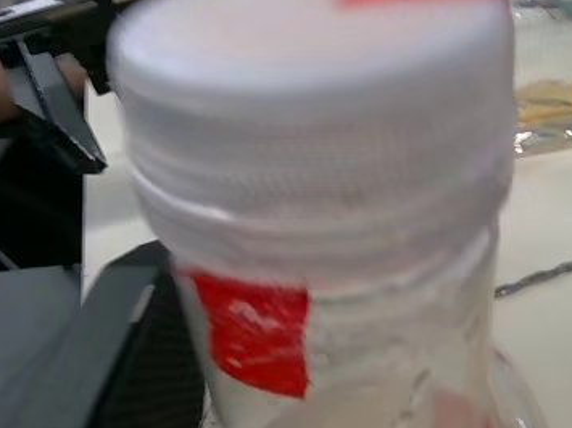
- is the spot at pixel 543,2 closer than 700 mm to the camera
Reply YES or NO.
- YES
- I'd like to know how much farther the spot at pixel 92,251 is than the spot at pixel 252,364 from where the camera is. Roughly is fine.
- ~286 mm
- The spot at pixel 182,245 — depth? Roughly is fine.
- ~66 mm
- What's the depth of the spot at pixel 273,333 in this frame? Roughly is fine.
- ~66 mm
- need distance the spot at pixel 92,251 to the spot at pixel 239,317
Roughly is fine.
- ~305 mm
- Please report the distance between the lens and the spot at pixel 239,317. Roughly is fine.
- ~67 mm
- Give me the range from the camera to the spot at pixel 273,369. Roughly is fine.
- ~70 mm
